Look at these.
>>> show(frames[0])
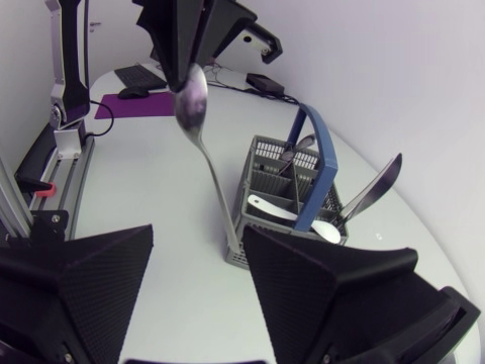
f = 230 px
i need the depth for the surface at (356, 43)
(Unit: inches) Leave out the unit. 28
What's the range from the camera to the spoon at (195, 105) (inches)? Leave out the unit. 4
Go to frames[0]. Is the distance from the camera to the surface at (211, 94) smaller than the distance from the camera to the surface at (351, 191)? No
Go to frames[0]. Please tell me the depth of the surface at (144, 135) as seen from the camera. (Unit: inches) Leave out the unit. 23
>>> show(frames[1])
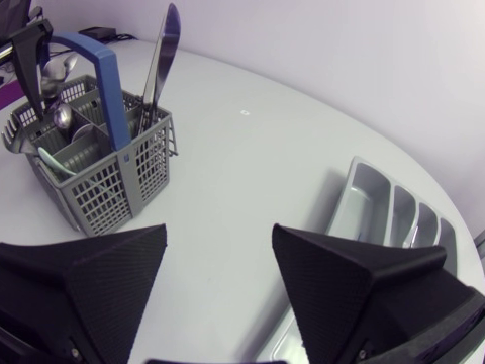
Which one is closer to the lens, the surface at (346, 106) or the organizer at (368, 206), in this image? organizer at (368, 206)
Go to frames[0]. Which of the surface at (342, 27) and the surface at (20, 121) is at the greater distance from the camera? surface at (20, 121)
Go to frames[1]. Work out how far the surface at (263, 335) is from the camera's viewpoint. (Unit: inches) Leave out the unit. 8
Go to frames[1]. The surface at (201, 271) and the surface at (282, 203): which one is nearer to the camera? surface at (201, 271)
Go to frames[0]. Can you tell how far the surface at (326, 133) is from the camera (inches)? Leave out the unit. 10
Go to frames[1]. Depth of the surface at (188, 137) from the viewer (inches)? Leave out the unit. 16
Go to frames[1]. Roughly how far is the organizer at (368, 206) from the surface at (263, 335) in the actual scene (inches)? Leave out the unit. 11
